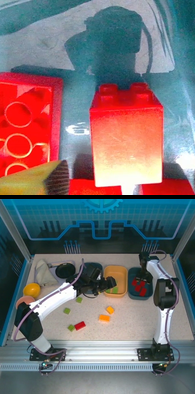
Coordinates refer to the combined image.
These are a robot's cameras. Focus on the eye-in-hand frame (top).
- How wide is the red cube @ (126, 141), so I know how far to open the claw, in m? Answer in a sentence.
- The red cube @ (126, 141) has a width of 0.032 metres.
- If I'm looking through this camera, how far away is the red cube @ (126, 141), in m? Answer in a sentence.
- The estimated depth of the red cube @ (126, 141) from the camera is 0.099 metres.
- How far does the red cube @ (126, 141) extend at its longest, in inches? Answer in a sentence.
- The physical length of the red cube @ (126, 141) comes to roughly 1.8 inches.
